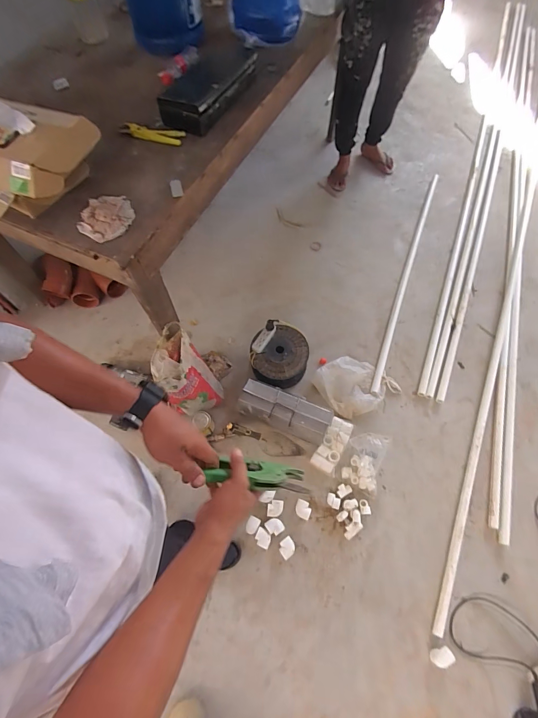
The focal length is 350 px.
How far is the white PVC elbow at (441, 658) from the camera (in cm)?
113.9
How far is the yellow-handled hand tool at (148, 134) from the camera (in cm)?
105.9
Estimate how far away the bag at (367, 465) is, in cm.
137.3
